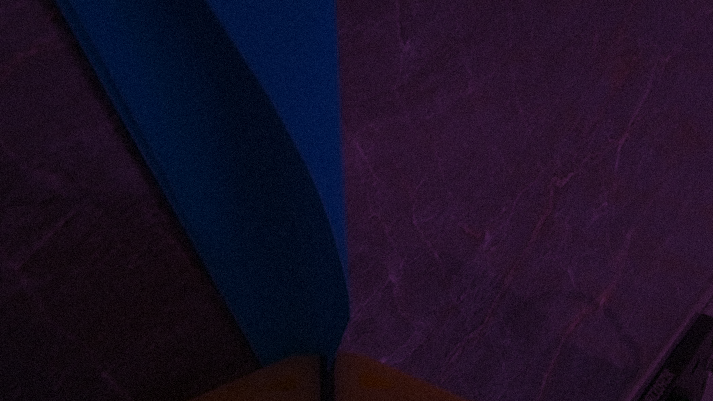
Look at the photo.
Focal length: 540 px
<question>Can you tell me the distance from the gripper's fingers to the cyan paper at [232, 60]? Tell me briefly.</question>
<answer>About 58mm.</answer>
